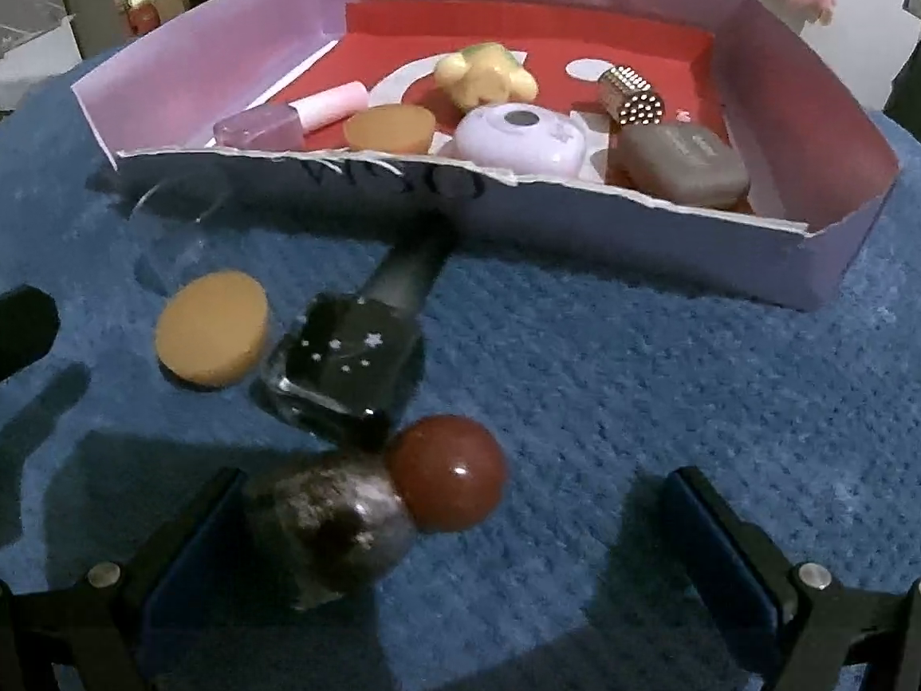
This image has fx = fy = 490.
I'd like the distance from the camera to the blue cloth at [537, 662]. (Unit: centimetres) 8.8 centimetres from the camera.
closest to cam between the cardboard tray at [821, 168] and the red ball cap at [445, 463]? The closer one is the red ball cap.
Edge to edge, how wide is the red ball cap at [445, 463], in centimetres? Maybe 2.3 centimetres.
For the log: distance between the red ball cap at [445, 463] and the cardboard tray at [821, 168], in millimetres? About 179 millimetres, straight-line.
